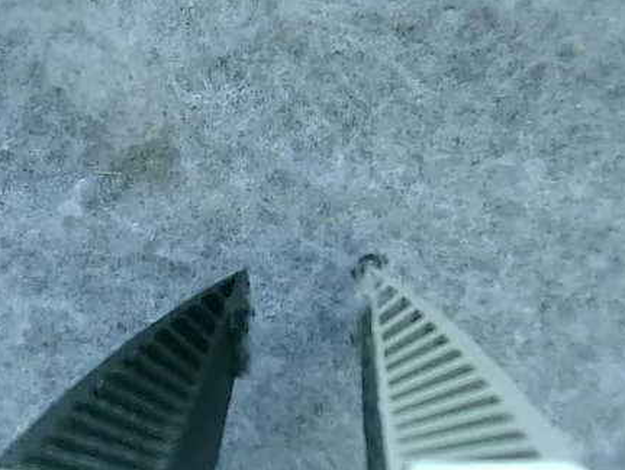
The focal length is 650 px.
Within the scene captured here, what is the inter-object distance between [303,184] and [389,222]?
1.9cm

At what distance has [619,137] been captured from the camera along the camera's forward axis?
0.410ft

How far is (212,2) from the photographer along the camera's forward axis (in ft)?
0.445

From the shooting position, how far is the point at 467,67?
129 millimetres

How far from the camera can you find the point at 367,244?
5.16 inches

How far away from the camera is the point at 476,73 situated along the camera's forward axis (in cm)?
12.8

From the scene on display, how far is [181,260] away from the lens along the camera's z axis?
136 millimetres

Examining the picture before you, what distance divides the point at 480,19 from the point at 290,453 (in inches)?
3.67

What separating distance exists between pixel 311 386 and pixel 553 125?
2.71 inches

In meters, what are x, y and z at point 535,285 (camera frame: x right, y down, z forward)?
(0.042, 0.009, 0.127)

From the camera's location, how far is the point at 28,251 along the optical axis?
141 millimetres

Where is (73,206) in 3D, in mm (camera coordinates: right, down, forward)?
(-52, -6, 139)

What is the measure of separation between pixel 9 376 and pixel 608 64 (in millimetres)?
137

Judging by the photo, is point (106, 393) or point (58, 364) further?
point (58, 364)

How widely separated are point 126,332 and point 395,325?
6.0 centimetres

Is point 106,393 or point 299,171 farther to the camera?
point 299,171

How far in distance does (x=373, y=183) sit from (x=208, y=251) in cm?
3.7

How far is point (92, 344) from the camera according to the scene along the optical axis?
13.9 cm

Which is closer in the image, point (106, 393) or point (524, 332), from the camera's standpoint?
point (106, 393)

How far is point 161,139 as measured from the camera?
137mm

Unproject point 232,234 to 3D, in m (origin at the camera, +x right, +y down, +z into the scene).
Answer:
(-0.016, 0.000, 0.135)
